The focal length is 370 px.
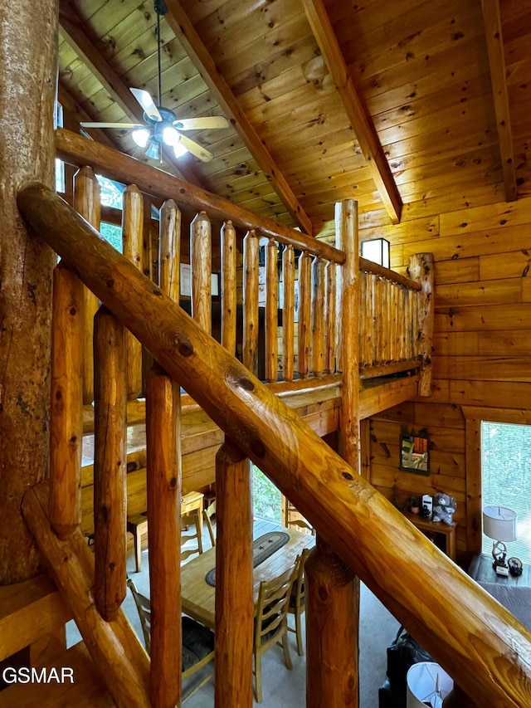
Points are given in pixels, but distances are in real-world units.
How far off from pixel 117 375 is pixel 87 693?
2.20ft

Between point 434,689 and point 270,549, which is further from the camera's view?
point 270,549

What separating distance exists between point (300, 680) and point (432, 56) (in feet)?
15.9

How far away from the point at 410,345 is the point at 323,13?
2673 mm

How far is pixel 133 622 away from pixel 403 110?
528cm

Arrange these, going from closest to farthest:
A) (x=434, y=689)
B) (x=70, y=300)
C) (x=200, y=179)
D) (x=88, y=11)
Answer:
(x=70, y=300)
(x=434, y=689)
(x=88, y=11)
(x=200, y=179)

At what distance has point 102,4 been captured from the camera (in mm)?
3273

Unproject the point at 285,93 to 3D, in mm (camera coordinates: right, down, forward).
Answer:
(181, -2322, 3279)

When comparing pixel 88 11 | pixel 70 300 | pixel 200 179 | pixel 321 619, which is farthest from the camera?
pixel 200 179

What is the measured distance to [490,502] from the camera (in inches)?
140

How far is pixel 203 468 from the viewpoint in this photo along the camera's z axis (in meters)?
1.42

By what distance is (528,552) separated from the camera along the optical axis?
11.1 feet

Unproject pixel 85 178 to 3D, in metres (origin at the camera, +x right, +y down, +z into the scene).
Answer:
(-0.51, -0.49, 1.03)

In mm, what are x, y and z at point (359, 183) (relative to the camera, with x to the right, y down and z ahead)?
(982, -1783, 3838)

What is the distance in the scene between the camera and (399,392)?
3.28 meters

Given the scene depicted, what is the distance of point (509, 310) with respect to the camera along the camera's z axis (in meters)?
3.31

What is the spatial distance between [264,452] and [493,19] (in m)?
3.15

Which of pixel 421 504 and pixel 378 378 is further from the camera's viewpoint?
pixel 421 504

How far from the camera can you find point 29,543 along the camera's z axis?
33.9 inches

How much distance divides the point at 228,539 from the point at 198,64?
12.3ft

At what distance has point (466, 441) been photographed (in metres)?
3.62

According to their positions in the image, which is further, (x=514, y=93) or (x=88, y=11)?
(x=88, y=11)

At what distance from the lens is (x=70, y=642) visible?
3568 millimetres
